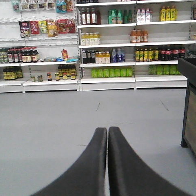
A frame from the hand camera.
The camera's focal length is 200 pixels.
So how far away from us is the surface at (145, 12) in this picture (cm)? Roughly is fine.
Approximately 289 centimeters.
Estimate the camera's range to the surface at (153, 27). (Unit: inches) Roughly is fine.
Approximately 124 inches.
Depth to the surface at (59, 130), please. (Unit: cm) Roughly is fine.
Approximately 206 centimeters.
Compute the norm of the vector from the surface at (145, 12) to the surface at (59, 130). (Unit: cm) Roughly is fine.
Approximately 207 centimeters.
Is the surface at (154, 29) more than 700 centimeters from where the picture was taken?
Nope.
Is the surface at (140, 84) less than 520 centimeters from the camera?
Yep.
